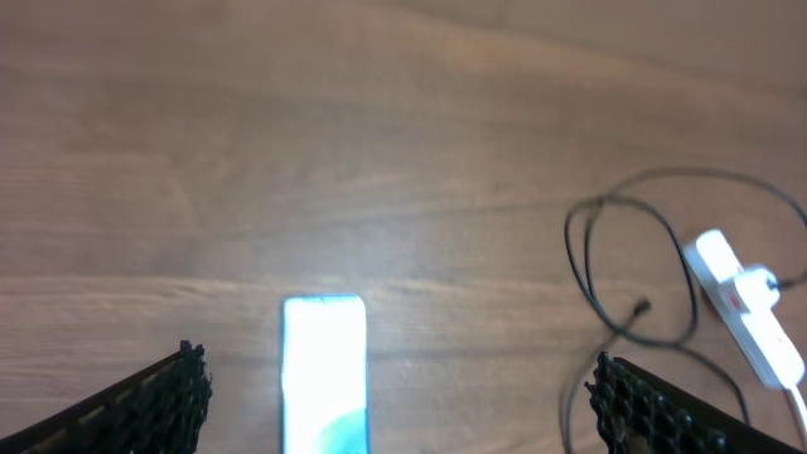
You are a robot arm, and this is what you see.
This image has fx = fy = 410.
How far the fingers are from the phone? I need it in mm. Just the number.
308
